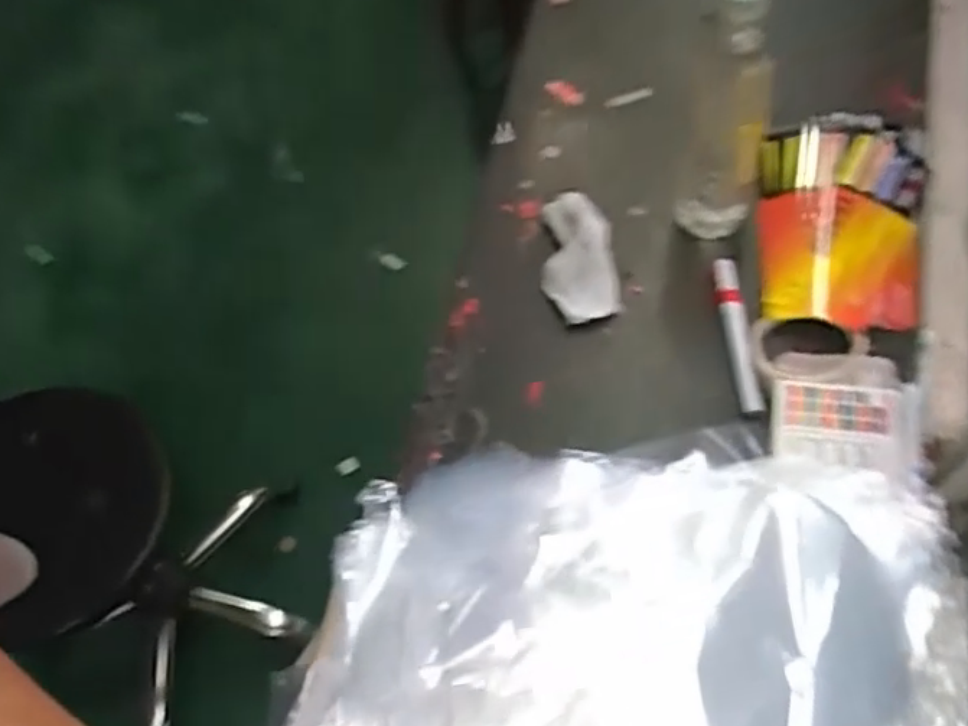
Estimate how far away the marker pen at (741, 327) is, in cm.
68.3
